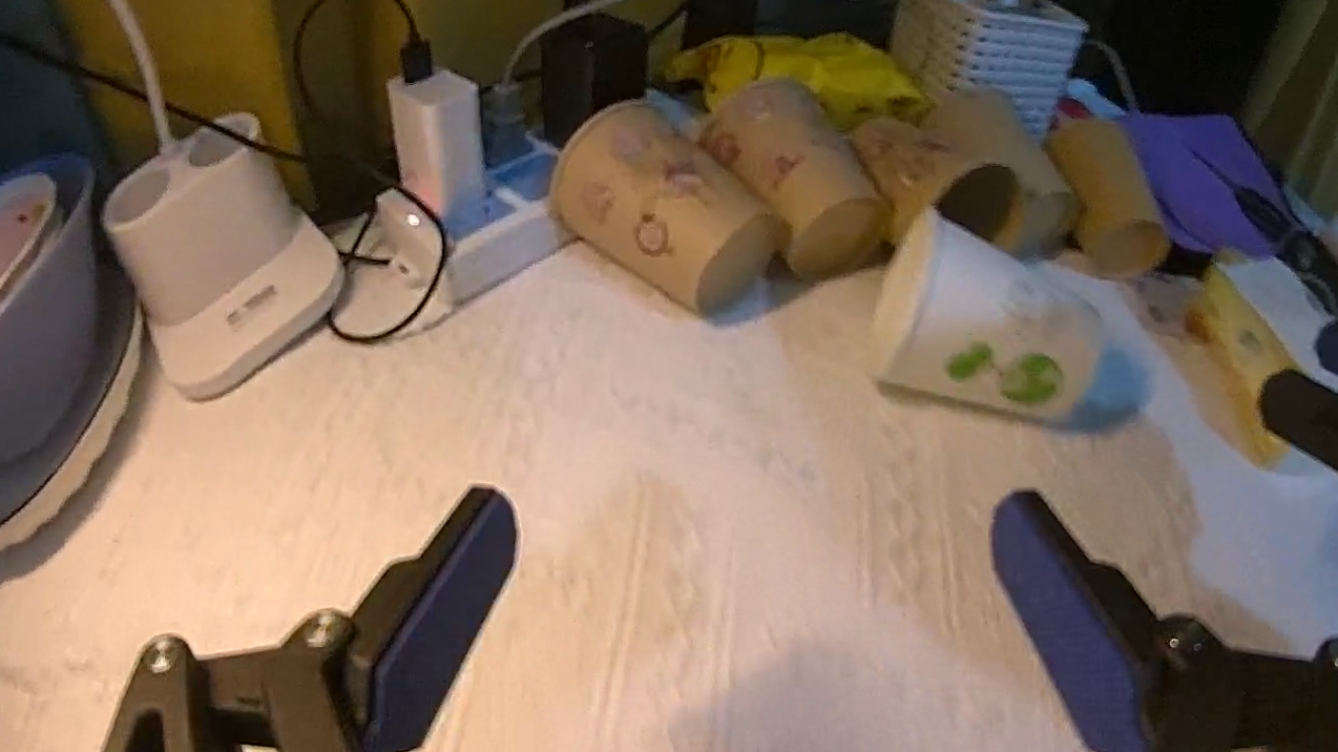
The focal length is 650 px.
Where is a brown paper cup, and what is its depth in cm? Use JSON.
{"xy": [633, 188], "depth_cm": 25.1}
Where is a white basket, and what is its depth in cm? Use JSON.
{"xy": [948, 46], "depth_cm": 34.6}
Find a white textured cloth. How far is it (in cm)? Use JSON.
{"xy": [750, 729], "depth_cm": 15.5}
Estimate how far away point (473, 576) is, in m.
0.09
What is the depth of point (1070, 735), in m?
0.15
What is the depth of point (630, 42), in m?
0.28
